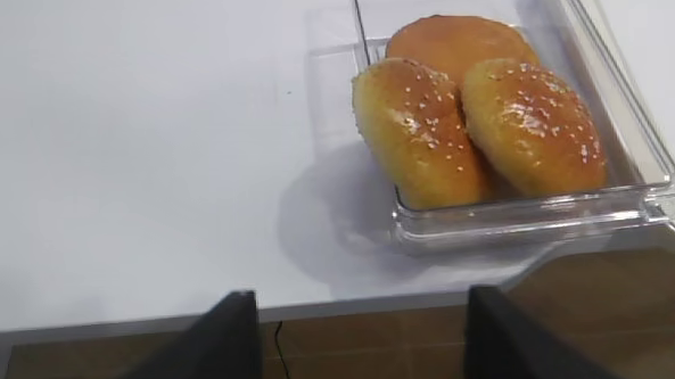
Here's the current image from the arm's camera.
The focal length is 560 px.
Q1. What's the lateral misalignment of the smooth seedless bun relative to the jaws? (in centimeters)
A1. 6.2 right

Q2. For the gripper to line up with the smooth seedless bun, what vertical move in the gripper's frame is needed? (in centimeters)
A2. 4.6 up

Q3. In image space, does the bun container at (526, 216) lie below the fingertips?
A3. no

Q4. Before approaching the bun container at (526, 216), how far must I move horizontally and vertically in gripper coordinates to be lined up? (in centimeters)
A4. 8.0 right, 2.3 down

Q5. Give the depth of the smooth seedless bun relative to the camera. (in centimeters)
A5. 33.0

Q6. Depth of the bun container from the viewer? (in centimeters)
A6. 26.0

